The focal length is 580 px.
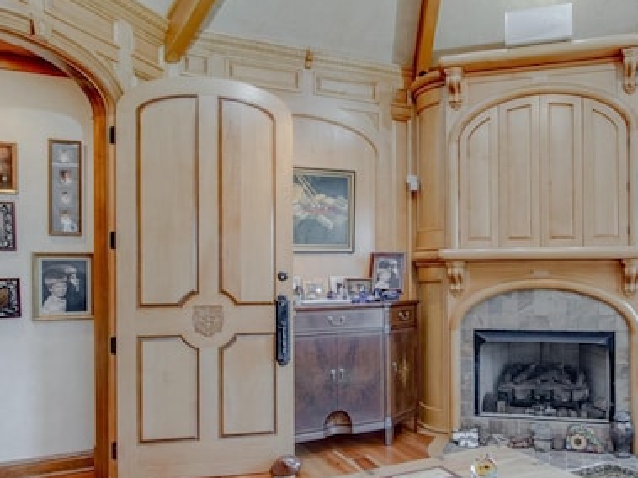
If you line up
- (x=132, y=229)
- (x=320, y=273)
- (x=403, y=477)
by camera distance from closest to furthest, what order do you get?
1. (x=403, y=477)
2. (x=132, y=229)
3. (x=320, y=273)

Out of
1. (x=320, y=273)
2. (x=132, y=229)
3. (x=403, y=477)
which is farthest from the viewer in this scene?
(x=320, y=273)

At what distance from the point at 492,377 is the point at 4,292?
3.37 meters

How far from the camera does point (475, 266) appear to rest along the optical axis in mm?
4196

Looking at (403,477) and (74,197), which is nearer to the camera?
(403,477)

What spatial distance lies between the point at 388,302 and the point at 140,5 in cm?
249

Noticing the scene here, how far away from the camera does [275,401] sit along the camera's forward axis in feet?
12.2

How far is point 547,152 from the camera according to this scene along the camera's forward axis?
401 centimetres

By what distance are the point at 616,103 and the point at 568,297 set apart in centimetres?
141

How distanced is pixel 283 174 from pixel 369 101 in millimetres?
1295

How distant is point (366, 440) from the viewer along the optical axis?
4.25 metres

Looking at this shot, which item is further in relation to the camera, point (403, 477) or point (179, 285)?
point (179, 285)

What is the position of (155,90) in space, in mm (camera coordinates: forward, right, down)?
(3694, -956, -889)

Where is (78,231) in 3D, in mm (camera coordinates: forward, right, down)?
(3951, -1502, -41)

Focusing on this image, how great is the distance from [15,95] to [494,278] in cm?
332

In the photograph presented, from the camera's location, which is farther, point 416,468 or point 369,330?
point 369,330

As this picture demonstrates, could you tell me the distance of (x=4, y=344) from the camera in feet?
12.5

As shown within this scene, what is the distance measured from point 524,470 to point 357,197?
2.90 meters

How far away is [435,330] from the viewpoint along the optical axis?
439 cm

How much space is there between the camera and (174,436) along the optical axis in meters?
3.60

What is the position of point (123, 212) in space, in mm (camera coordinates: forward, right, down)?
(3626, -1127, -148)

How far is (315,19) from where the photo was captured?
440 centimetres

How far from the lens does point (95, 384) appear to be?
3838mm
